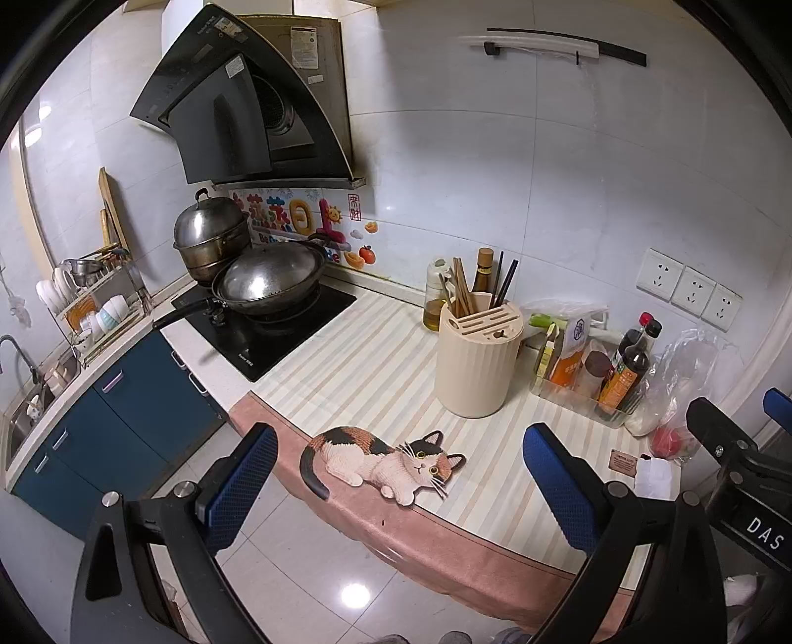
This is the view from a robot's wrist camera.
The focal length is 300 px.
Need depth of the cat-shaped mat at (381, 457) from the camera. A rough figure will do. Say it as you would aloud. fifty centimetres
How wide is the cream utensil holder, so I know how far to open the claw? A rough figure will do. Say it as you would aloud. thirteen centimetres
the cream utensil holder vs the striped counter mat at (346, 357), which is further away the striped counter mat
